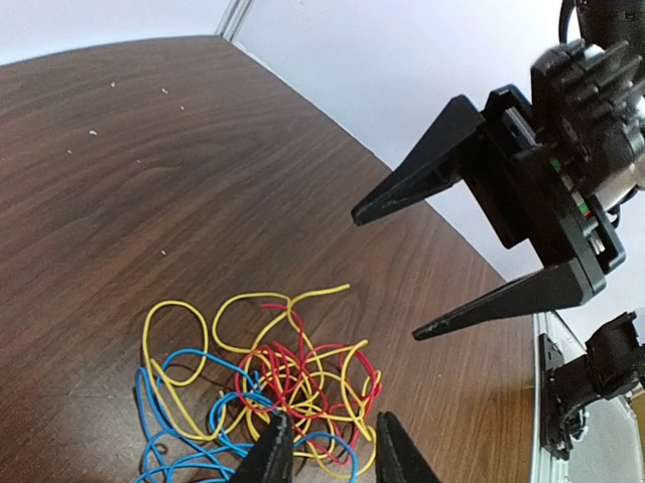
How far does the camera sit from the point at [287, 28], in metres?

About 0.487 m.

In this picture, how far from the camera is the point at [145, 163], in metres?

That's 0.243 m.

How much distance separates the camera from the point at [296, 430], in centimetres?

18.3 cm or so.

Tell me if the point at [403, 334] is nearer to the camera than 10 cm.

Nope.

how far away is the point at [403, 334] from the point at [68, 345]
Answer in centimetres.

approx 25.6 cm

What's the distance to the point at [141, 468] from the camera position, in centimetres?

The camera is 12.8 cm from the point at [141, 468].

